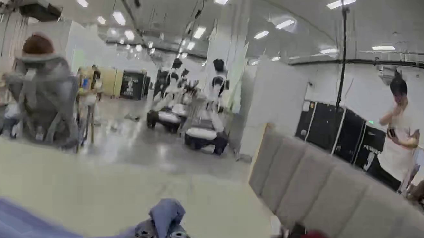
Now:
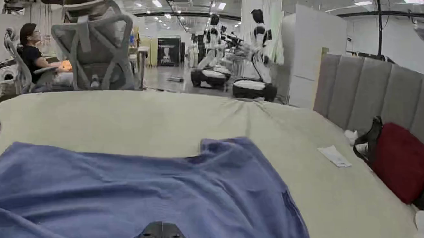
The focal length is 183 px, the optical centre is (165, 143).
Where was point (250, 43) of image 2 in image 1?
[206, 93]
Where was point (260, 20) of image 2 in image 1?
[221, 69]
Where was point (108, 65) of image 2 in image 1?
[54, 118]
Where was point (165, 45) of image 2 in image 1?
[130, 78]
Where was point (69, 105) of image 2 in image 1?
[6, 167]
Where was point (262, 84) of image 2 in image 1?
[214, 133]
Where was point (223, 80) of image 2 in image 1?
[178, 123]
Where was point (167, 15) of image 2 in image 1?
[138, 47]
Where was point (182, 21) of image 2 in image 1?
[151, 54]
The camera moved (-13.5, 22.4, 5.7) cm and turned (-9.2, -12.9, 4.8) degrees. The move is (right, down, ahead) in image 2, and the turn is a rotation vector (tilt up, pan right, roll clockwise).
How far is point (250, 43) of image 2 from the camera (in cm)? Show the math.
In image 1: (206, 93)
Lens distortion: too large to triangulate
Estimated depth: about 228.8 cm
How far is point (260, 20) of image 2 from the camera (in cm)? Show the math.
In image 1: (221, 69)
Lens distortion: too large to triangulate
Estimated depth: about 215.8 cm
